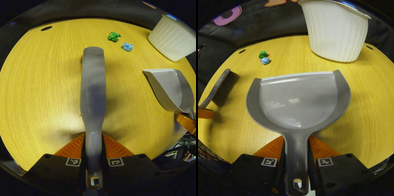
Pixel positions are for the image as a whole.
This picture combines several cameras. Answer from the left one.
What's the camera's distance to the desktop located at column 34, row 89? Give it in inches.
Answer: around 5.8 inches
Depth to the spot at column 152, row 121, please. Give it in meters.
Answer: around 0.173 meters
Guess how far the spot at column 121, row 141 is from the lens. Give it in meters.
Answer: around 0.153 meters
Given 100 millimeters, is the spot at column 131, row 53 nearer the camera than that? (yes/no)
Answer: no
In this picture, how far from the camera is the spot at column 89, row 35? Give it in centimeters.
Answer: around 19.2 centimeters
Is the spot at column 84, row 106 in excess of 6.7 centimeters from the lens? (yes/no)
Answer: yes
